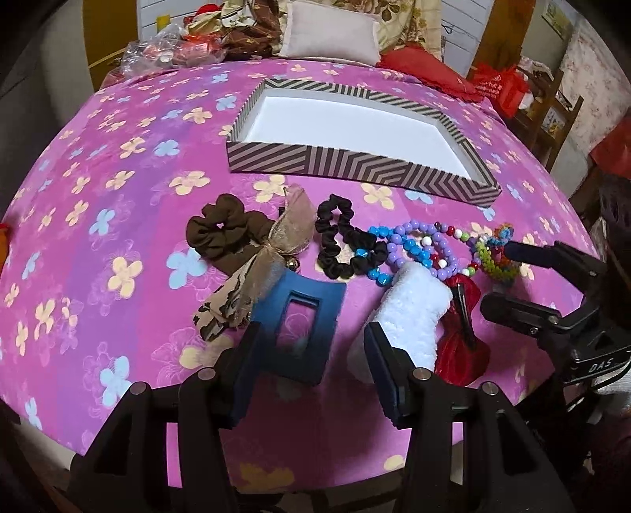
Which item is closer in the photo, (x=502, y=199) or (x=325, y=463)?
(x=325, y=463)

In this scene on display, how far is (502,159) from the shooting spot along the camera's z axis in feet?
1.25

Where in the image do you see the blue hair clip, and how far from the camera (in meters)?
[299, 315], 0.166 meters

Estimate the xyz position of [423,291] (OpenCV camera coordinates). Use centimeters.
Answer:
(6.7, 1.6, 14.0)

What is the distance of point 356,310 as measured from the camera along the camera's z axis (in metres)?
0.17

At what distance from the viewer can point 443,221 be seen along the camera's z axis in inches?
9.21

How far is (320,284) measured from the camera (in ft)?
0.51

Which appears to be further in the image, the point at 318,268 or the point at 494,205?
the point at 494,205

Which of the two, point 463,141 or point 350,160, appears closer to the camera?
point 350,160

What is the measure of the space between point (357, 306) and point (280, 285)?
6.1cm

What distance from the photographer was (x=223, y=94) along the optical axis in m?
0.35

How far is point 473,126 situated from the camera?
453mm

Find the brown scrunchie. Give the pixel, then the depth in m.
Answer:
[221,233], 0.151 m

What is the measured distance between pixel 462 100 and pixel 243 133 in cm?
80.0

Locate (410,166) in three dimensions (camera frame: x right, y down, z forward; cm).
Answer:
(9.6, -10.0, 21.8)

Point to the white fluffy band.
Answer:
(414, 311)

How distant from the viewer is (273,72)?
0.44 meters

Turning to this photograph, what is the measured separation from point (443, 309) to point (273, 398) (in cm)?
12.3

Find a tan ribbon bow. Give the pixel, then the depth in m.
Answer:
(275, 253), 0.156 m

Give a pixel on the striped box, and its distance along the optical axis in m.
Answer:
(355, 161), 0.219 m

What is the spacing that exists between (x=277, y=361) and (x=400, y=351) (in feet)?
0.24

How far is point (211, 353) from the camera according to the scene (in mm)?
143

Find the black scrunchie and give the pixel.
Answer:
(343, 245)
